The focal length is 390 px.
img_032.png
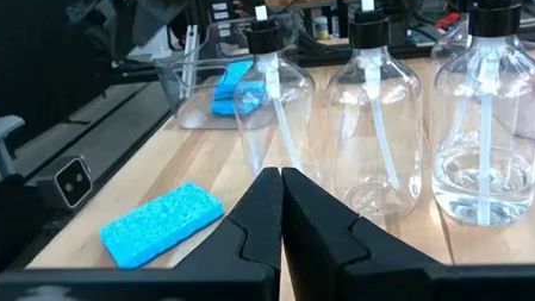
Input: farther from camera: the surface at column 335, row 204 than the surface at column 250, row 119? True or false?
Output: false
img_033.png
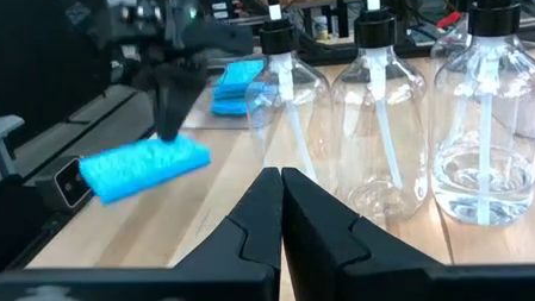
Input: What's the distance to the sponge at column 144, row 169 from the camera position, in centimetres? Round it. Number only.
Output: 34
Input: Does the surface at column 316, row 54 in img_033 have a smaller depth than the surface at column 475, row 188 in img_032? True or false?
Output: false
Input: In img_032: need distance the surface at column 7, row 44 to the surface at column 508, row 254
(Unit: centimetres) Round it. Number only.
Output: 271
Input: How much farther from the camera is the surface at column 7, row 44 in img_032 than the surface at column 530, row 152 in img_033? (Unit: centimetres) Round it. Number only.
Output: 195
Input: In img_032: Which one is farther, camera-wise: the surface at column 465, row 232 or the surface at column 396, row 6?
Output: surface at column 396, row 6
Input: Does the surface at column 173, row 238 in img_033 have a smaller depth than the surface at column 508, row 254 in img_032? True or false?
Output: false
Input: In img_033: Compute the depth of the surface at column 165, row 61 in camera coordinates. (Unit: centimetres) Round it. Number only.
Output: 36
